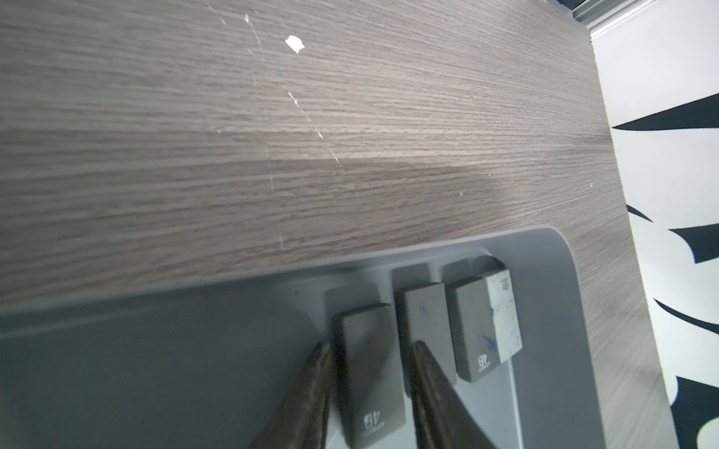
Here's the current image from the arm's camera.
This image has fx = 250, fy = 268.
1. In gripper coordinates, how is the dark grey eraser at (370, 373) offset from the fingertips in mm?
The arm brings its fingertips to the dark grey eraser at (370, 373) by translating the gripper 2 mm to the right, 2 mm down and 5 mm back.
